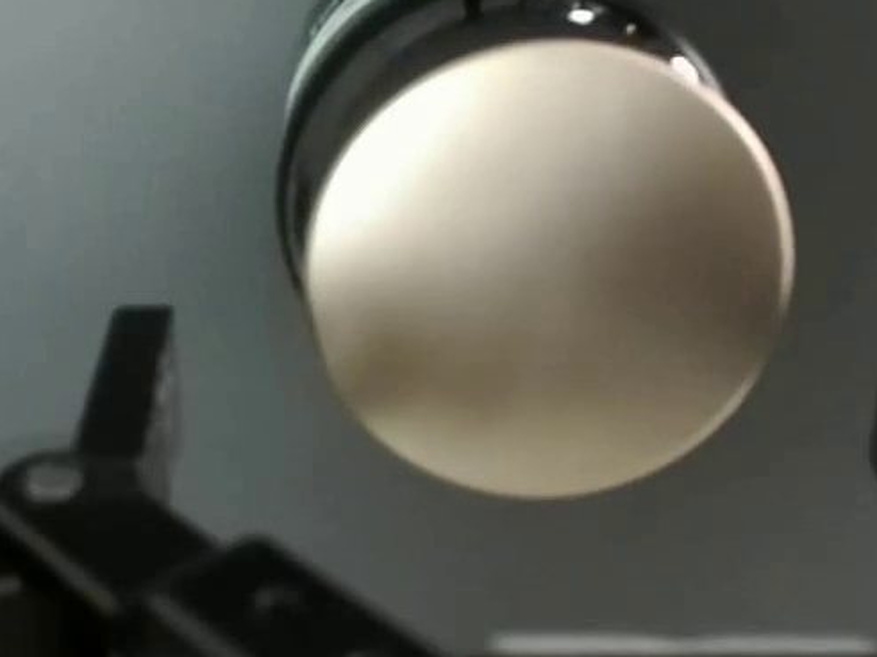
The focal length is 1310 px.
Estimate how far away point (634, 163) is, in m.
0.153
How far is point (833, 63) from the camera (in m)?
0.259
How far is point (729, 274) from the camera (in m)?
0.157
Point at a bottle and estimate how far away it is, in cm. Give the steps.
Location: (543, 268)
Edge pixels: (317, 346), (711, 72)
Size in the image = √((711 − 317)² + (346 − 72)²) = 480 px
Real size ≈ 5.7 cm
Distance from the camera = focal length × real size ÷ size in the image = 1310 × 5.7 ÷ 480 = 15.6 cm
